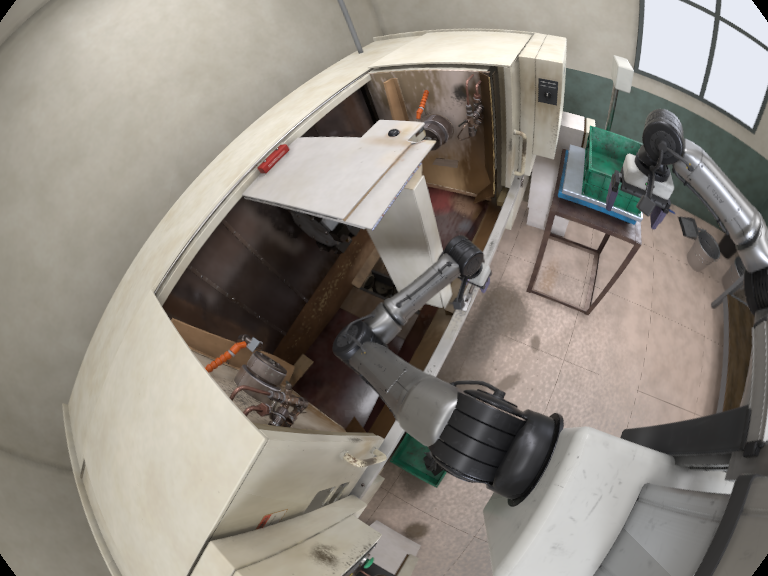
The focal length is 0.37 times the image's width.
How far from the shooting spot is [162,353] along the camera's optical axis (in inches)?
18.75

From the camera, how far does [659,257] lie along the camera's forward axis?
149.2cm

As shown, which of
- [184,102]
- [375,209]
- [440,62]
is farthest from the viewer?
[184,102]

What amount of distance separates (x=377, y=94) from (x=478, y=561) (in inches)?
99.22

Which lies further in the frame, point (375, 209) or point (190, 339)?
point (190, 339)

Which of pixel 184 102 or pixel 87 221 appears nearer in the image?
pixel 87 221

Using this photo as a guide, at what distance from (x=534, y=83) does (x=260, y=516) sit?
1.541 metres

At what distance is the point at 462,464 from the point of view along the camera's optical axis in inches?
10.24

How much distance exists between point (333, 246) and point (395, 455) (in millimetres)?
1161

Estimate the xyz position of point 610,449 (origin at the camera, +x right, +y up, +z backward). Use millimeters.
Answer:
(206, -147, -167)

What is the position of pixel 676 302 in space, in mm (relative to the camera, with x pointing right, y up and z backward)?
(2207, -109, -1297)

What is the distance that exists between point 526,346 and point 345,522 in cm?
145.2

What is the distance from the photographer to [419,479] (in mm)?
1381

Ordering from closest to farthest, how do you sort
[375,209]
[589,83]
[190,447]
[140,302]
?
[190,447], [375,209], [140,302], [589,83]

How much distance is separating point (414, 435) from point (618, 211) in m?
1.243

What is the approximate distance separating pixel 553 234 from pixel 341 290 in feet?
5.310

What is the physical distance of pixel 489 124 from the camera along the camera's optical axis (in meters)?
0.900

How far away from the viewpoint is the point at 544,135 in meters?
0.966

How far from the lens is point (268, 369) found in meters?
0.691

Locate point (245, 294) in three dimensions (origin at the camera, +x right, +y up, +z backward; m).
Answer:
(-0.509, -0.024, -0.951)

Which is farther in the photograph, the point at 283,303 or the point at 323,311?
the point at 323,311

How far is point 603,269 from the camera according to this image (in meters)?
1.632

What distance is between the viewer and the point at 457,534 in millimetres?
1143
